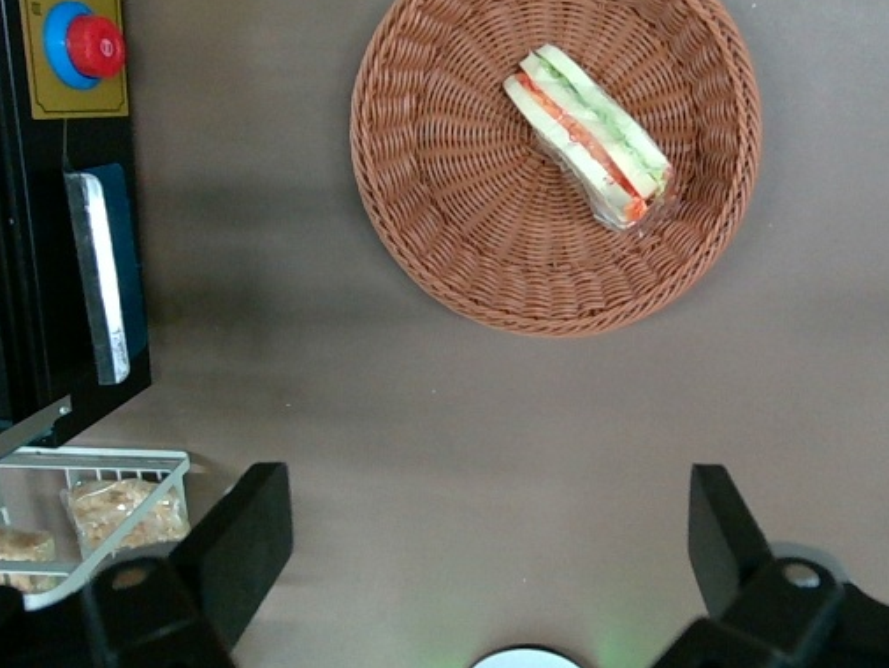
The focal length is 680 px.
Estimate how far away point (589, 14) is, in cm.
50.0
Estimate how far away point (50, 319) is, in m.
0.461
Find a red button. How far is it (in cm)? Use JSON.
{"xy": [86, 43], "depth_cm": 46.0}
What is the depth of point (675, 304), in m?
0.572
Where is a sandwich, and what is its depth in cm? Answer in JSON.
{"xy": [591, 160], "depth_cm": 43.8}
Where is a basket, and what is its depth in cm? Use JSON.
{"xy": [436, 178], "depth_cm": 54.0}
